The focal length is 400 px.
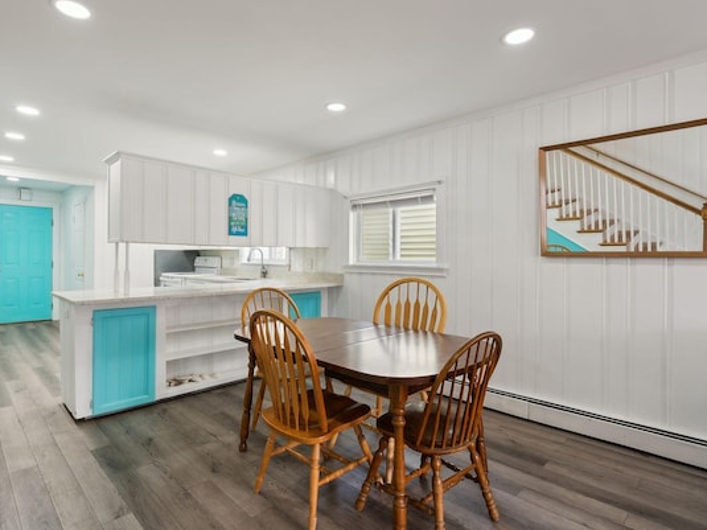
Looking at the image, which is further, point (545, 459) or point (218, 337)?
point (218, 337)

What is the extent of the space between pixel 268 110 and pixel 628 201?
2.61m

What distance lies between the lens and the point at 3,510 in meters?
1.79

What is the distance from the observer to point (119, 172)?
304 cm

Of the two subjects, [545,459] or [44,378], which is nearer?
[545,459]

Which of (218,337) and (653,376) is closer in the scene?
(653,376)

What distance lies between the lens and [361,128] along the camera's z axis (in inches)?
144

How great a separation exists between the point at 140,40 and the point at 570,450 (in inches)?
135

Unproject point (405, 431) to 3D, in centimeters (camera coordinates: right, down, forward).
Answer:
(22, 71, 171)

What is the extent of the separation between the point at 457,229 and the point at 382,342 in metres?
1.57

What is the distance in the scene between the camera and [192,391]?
3341mm

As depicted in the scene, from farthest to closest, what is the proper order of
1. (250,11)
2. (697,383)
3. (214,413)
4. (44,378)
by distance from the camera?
(44,378) > (214,413) > (697,383) > (250,11)

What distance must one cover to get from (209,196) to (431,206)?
2.00 metres

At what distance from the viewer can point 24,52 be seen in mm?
2211

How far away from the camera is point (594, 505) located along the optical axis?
1.95 meters

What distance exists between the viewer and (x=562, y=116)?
281 cm

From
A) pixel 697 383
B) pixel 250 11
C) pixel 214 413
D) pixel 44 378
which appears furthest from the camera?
pixel 44 378

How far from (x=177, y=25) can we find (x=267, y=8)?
498 millimetres

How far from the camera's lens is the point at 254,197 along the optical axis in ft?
12.9

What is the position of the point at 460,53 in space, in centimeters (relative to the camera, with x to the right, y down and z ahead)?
(61, -122, 231)

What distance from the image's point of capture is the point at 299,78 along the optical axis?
2.62m

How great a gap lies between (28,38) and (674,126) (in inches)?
143

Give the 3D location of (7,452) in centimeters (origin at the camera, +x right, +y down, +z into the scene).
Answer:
(-205, 111, 230)
